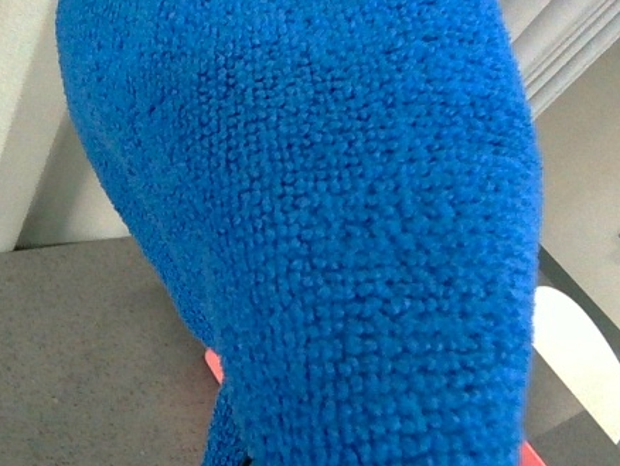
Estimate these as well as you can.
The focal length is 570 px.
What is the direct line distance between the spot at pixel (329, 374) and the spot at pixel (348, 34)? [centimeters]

4.8cm

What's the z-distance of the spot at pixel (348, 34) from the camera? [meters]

0.082m

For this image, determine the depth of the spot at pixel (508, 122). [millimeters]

75mm

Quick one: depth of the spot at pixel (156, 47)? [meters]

0.092m

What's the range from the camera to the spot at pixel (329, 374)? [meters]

0.063m

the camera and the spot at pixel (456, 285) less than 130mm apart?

yes

